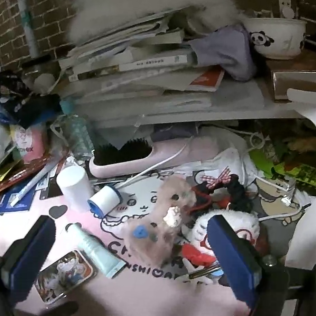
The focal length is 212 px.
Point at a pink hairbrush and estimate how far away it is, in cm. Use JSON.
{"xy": [133, 156], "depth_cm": 30.4}
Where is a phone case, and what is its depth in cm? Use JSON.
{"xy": [65, 274], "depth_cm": 20.3}
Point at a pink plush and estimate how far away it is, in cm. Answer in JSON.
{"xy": [160, 228], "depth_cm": 19.9}
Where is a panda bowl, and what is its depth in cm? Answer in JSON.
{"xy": [276, 38], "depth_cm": 21.1}
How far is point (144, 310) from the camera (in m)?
0.161
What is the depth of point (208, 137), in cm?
30.6
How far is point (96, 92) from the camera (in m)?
0.341
